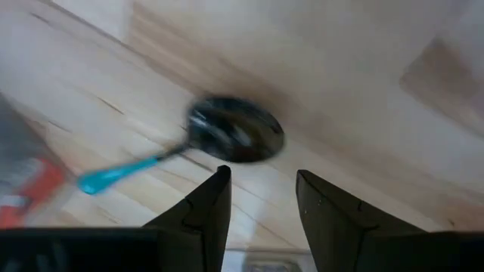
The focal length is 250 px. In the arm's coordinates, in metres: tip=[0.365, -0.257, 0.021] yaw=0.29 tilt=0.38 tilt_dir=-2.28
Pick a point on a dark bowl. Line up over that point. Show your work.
Dark bowl: pixel (235, 139)
Going straight down, the gripper lands at: (272, 163)
Error right in the image: about -0.016 m
Error up in the image: about 0.014 m
Image right, in the arm's axes = (cos(yaw), sin(yaw)) = (cos(0.29), sin(0.29)) = (0.958, 0.286)
Image up, in the arm's axes = (-sin(yaw), cos(yaw)) = (-0.286, 0.958)
Move = error right * image right + error up * image up = -0.016 * (0.958, 0.286) + 0.014 * (-0.286, 0.958) = (-0.019, 0.009) m
Goal = tip + move = (0.365, -0.257) + (-0.019, 0.009) = (0.346, -0.248) m
Distance to move = sqrt((-0.019)^2 + 0.009^2) = 0.021 m
Lined up to begin with (within 0.02 m)? 0.021 >= 0.02, so no
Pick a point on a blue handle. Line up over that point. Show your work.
Blue handle: pixel (113, 176)
Going straight down, the gripper lands at: (272, 163)
Error right in the image: about -0.123 m
Error up in the image: about -0.053 m
Image right, in the arm's axes = (cos(yaw), sin(yaw)) = (cos(0.29), sin(0.29)) = (0.958, 0.286)
Image up, in the arm's axes = (-sin(yaw), cos(yaw)) = (-0.286, 0.958)
Move = error right * image right + error up * image up = -0.123 * (0.958, 0.286) + (-0.053) * (-0.286, 0.958) = (-0.103, -0.086) m
Goal = tip + move = (0.365, -0.257) + (-0.103, -0.086) = (0.262, -0.343) m
Distance to move = sqrt((-0.103)^2 + (-0.086)^2) = 0.134 m
Lined up to begin with (within 0.02 m)? 0.134 >= 0.02, so no
